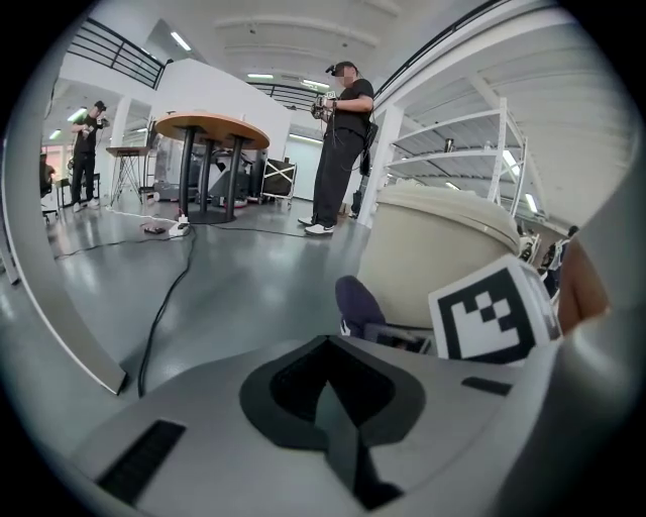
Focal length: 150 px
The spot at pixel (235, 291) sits 0.468 m from the camera.
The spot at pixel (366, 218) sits 2.676 m from the camera.
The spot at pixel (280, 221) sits 1.554 m from the camera.
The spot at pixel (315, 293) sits 0.579 m from the camera.
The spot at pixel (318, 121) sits 3.659 m from the camera.
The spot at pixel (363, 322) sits 0.207 m from the camera.
